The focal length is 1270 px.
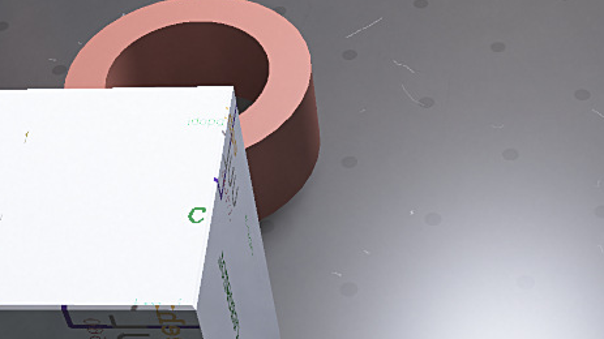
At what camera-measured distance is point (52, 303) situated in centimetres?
28.6

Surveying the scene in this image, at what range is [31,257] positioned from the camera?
0.970 ft

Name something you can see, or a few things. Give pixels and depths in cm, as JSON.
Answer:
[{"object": "box", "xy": [115, 304], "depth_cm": 28.4}]

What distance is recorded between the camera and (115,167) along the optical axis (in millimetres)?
313

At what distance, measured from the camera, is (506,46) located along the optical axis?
64.7cm

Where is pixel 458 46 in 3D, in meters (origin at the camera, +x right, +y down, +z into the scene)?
(0.080, -0.063, 0.651)

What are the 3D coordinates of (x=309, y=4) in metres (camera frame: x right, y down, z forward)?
(0.004, -0.089, 0.685)

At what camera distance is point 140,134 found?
0.320 metres

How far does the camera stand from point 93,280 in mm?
289

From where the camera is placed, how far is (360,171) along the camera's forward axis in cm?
59.7

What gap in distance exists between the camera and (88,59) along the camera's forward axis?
1.961 ft
